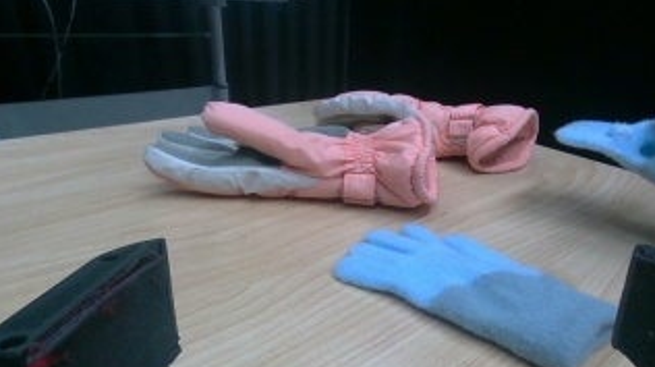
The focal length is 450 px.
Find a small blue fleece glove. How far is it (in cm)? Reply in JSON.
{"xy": [457, 278], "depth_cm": 22.2}
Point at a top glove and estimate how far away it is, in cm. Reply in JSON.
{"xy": [486, 133], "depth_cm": 37.9}
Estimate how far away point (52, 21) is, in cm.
146.9
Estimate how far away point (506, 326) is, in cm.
19.3
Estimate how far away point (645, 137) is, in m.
0.279
